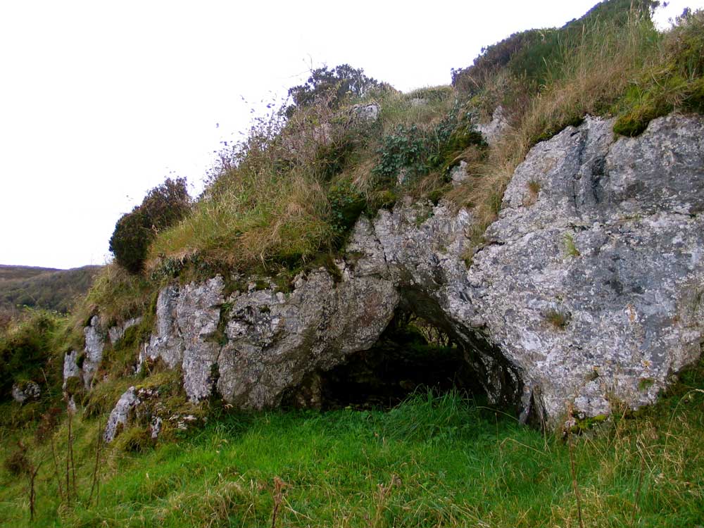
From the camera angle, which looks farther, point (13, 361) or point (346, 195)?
point (13, 361)

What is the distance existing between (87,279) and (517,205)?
2299 cm

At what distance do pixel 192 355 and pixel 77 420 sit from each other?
299 cm

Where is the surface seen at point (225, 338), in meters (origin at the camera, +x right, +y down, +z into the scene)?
(-1.70, 1.01, 6.37)

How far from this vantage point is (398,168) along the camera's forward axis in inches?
276

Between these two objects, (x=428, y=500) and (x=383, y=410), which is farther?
(x=383, y=410)

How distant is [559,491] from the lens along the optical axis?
3664 millimetres

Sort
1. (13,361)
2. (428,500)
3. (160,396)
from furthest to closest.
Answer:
(13,361) → (160,396) → (428,500)

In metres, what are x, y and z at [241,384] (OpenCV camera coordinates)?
(-1.45, 1.59, 6.24)

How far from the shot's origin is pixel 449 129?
7.04 m

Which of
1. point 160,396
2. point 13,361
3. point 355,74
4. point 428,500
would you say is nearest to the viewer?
point 428,500

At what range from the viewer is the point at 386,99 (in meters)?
9.36

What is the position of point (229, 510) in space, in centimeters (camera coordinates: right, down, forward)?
(-104, 210, 403)

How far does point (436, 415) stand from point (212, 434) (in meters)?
2.73

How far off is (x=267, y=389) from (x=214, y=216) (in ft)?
9.62

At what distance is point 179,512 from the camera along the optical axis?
13.3ft

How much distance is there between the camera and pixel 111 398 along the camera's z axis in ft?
24.8

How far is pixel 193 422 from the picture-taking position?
5926 millimetres

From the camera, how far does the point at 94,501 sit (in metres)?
4.50

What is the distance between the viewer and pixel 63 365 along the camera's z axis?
407 inches

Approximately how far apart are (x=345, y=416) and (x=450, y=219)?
2.87m

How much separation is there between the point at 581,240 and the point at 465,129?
8.63 feet

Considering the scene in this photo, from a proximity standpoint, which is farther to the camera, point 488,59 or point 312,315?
point 488,59
